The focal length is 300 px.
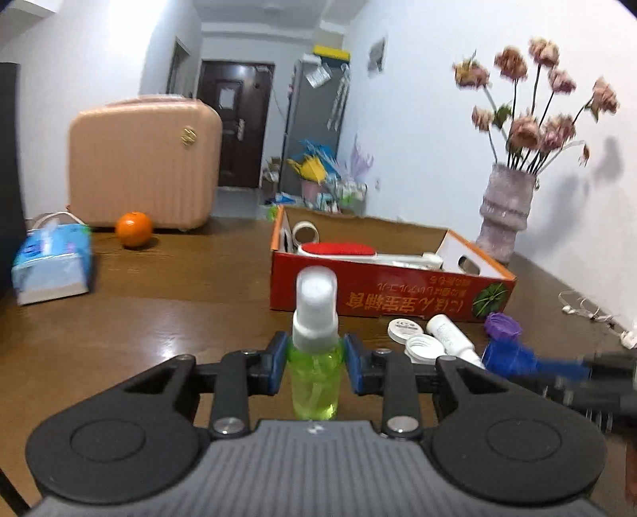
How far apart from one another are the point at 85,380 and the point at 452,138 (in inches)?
56.82

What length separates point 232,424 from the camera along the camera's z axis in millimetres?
58

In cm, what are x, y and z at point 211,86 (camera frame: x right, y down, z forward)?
(-165.2, -279.0, 382.7)

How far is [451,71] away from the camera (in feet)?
3.623

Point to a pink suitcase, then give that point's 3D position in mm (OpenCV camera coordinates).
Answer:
[145, 163], at (-296, -175, 432)

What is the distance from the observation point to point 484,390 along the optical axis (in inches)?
2.99

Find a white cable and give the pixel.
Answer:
[589,314]

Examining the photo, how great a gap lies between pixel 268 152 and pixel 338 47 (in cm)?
204.8

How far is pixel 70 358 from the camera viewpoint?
0.194 meters

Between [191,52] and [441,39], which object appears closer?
[441,39]

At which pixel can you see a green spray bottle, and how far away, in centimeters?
(315, 378), 13.2 centimeters

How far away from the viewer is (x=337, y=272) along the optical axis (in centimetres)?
31.5

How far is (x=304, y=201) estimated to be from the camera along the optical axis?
114.12 inches

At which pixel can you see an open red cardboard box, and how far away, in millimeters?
(382, 290), 329 millimeters

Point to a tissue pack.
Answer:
(52, 263)

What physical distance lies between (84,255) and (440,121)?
4.849ft

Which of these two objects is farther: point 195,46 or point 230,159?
point 230,159

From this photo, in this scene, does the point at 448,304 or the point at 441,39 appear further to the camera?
the point at 441,39

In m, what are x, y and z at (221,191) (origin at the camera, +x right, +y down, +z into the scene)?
(-1.488, -1.138, 4.382)

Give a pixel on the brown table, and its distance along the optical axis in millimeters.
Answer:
(159,318), 282 millimeters

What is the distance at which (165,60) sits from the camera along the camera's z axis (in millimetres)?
2307

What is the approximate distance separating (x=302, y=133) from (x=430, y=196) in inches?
76.34

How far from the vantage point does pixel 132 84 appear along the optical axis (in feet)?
6.151
